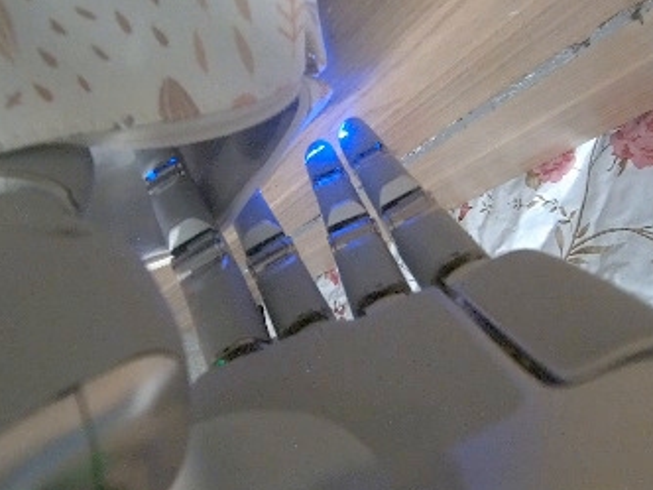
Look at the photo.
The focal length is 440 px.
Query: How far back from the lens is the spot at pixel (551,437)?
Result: 2.2 inches
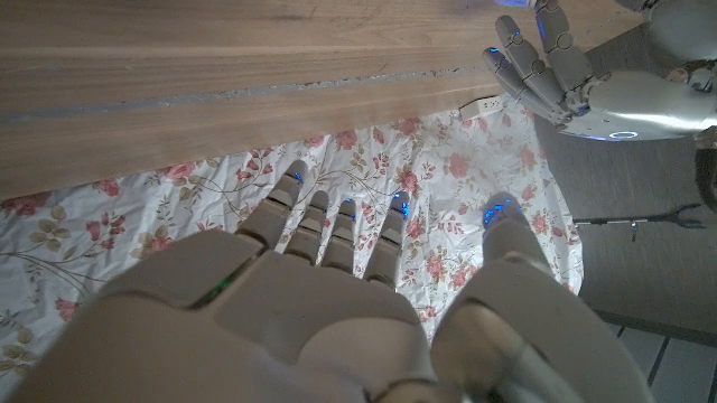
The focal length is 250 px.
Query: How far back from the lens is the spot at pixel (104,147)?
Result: 12.7 inches
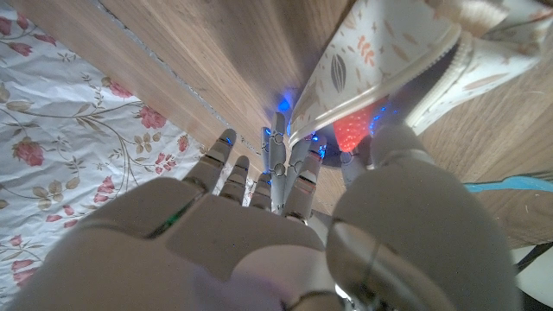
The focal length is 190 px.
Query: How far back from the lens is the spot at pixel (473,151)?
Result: 6.5 inches
